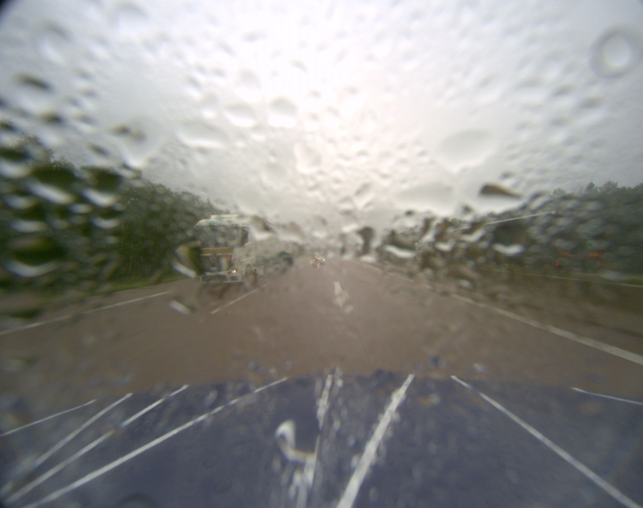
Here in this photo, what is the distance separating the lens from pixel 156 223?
1350 inches

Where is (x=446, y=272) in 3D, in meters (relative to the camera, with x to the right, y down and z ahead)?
(5.55, 0.82, 10.42)

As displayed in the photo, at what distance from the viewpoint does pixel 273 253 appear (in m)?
19.0

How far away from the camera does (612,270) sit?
10978mm

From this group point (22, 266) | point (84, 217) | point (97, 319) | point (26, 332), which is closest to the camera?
point (26, 332)

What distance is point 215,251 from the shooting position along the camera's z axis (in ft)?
39.4

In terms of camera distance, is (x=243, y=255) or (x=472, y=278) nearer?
(x=472, y=278)

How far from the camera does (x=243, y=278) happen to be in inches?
500

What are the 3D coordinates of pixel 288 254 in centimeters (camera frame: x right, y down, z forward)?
(-348, 7, 2562)

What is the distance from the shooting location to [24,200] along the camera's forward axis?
69.9 feet

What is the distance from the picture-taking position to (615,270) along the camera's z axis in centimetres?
1089

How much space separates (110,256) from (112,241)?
235 centimetres

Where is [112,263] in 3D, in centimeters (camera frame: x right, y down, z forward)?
(-2273, 102, 2723)

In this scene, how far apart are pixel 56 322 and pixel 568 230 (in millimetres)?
21504

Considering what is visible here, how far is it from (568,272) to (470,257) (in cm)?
943

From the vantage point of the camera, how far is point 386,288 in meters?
10.3

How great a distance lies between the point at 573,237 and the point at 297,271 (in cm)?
1783

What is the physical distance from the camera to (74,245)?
1010 inches

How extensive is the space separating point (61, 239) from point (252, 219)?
24.7m

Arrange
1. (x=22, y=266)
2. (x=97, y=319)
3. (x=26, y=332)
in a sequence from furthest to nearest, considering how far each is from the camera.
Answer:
(x=22, y=266) > (x=97, y=319) > (x=26, y=332)

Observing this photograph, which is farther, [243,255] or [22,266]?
[22,266]

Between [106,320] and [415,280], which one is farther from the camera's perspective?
[415,280]

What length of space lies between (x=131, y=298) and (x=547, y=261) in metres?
21.8
